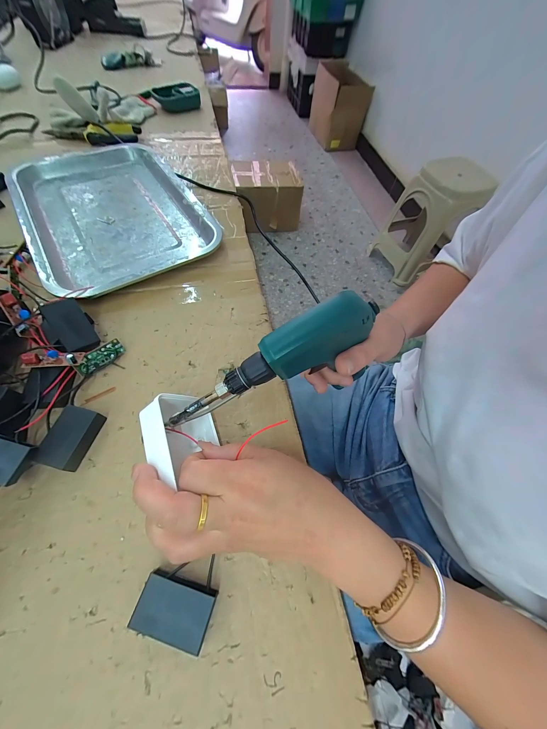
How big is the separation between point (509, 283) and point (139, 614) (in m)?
0.34

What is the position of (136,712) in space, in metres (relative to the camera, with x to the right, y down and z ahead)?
(-0.082, 0.207, 0.152)

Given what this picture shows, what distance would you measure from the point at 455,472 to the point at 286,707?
0.19m

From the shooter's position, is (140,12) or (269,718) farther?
(140,12)

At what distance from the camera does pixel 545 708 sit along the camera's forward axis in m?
0.14

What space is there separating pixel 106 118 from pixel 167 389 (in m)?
0.54

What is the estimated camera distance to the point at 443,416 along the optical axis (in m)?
0.22

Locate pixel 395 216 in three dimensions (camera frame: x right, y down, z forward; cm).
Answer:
(72.2, -87.5, 150.5)

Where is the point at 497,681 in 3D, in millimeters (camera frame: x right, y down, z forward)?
(134, 190, 153)

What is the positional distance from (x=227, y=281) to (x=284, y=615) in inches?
12.60

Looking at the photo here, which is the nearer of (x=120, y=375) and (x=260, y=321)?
(x=120, y=375)

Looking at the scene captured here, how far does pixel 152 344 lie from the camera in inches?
10.67

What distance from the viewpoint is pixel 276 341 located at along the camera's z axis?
0.18 metres

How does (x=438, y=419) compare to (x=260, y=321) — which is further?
(x=260, y=321)

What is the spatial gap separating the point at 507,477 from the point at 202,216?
1.363ft

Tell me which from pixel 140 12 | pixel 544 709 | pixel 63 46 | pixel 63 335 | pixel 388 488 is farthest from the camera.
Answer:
pixel 140 12

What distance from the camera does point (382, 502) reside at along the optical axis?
329 mm

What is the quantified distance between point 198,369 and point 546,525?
27.7 cm

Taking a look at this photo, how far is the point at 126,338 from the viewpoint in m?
0.27

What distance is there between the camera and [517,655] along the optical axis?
0.15 metres

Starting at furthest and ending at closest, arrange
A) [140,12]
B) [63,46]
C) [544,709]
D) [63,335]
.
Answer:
[140,12] → [63,46] → [63,335] → [544,709]

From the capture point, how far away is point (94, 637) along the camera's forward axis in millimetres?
166

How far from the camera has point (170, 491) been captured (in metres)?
0.15
